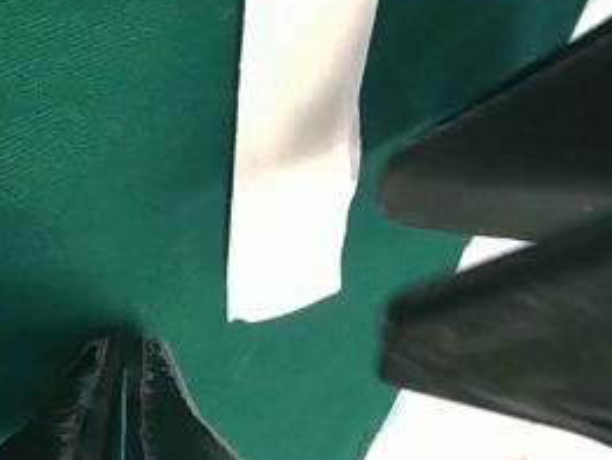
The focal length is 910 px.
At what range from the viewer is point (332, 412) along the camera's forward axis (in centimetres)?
20.7

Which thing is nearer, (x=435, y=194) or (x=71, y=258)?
(x=71, y=258)

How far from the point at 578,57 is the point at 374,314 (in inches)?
3.03

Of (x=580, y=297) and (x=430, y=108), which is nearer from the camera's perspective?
(x=580, y=297)

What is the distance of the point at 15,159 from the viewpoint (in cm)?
11.2

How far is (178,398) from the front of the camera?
0.370 feet

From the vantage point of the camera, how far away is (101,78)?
11.4 centimetres

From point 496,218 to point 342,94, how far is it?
0.031m

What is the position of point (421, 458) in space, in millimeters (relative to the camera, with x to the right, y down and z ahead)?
(31, 64, 263)

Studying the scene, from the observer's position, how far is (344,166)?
0.510 feet

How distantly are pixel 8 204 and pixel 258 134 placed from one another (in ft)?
0.130

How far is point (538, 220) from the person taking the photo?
14.9cm

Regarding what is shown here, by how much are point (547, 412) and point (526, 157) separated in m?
0.039

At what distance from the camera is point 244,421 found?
18.4 centimetres

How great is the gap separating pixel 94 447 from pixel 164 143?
47 millimetres

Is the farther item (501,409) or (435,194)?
(435,194)

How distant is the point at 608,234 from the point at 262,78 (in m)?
0.051

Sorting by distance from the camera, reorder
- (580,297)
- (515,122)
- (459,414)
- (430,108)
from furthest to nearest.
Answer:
1. (459,414)
2. (430,108)
3. (515,122)
4. (580,297)

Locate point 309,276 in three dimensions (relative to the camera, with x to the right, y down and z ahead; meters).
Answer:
(0.000, 0.008, 0.167)

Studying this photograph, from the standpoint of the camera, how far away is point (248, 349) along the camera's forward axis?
6.71 inches

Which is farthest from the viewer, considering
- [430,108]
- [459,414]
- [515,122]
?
[459,414]

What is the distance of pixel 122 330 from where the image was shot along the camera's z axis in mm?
143

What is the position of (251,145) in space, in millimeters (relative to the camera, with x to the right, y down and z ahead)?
(-8, -13, 137)
